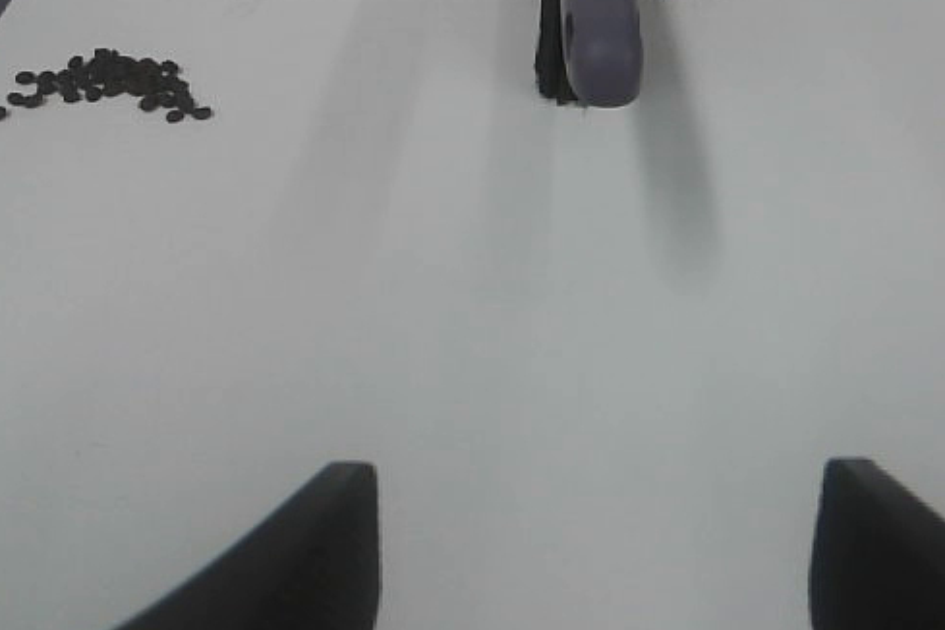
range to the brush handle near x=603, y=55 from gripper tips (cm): 24.4
